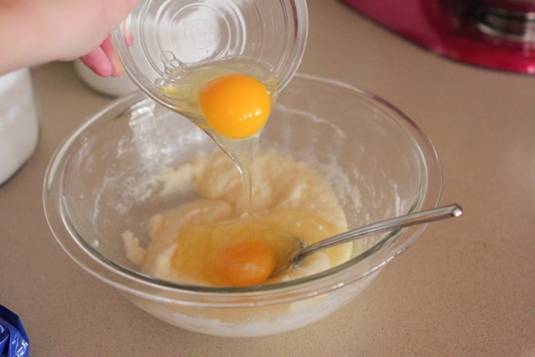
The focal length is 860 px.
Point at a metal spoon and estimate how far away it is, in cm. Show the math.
Location: (367, 232)
Edges: (272, 273), (458, 206)
Span in pixels = sqrt((458 - 272)**2 + (273 - 206)**2) = 198 px
Real span ~ 11.1 cm
Distance from the camera = focal length * real span / span in pixels = 860 * 11.1 / 198 = 48.2 cm
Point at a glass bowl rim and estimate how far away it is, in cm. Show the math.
Location: (235, 293)
Edges: (58, 241), (437, 204)
Span in pixels = sqrt((437 - 58)**2 + (241 - 204)**2) = 381 px
Real span ~ 20.8 cm
Distance from the camera = focal length * real span / span in pixels = 860 * 20.8 / 381 = 47.0 cm
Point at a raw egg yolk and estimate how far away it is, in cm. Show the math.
Location: (235, 105)
Edges: (199, 98), (269, 111)
Span in pixels = sqrt((269 - 199)**2 + (111 - 98)**2) = 71 px
Real span ~ 4.3 cm
Distance from the camera = focal length * real span / span in pixels = 860 * 4.3 / 71 = 52.1 cm
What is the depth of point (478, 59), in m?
0.741
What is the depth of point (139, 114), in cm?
60.5
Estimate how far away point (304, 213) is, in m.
0.574
